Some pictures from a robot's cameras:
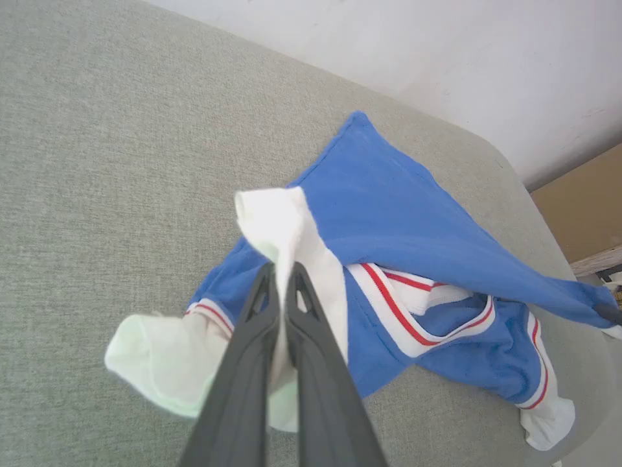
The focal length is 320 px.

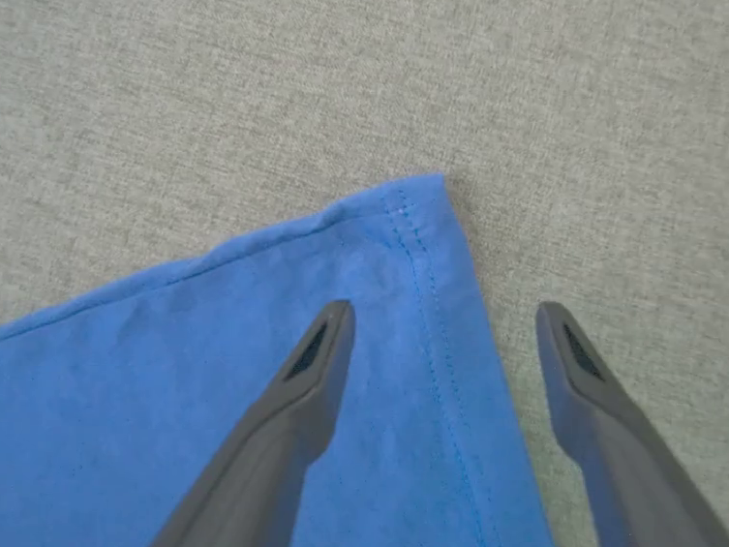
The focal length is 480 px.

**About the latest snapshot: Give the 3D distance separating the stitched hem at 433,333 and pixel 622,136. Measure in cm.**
8.3 centimeters.

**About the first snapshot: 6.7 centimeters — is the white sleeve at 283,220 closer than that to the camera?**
No.

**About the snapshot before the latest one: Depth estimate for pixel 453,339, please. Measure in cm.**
25.0 centimeters.

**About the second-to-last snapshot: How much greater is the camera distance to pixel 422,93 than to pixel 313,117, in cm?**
34.3 centimeters.

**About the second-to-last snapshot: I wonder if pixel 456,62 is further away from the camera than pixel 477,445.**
Yes.

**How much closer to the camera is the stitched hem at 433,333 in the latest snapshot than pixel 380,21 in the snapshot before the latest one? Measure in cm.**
38.0 centimeters.

